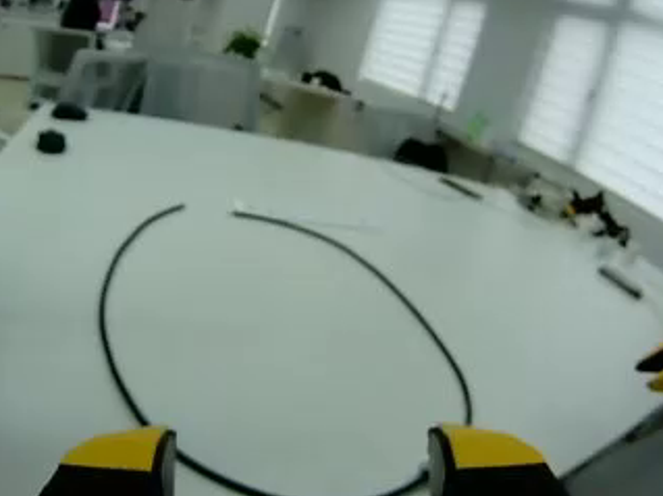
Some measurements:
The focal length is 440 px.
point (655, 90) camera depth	1.549 m.
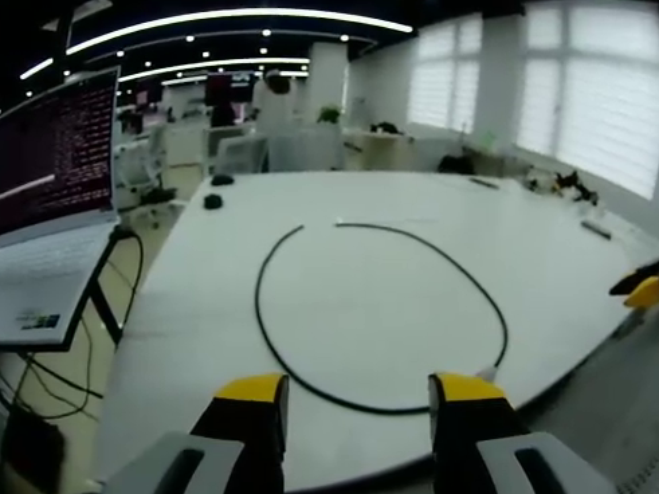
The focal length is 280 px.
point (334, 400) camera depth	0.283 m.
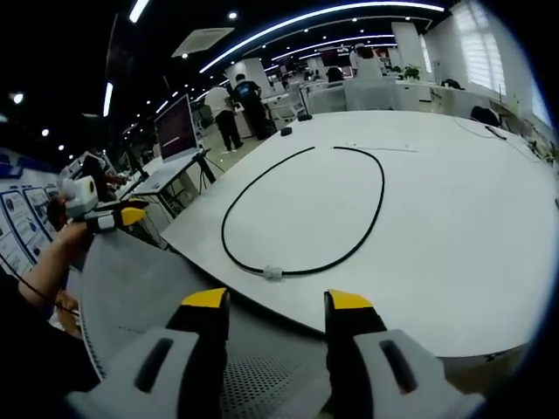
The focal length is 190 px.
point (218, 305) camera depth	0.084 m.
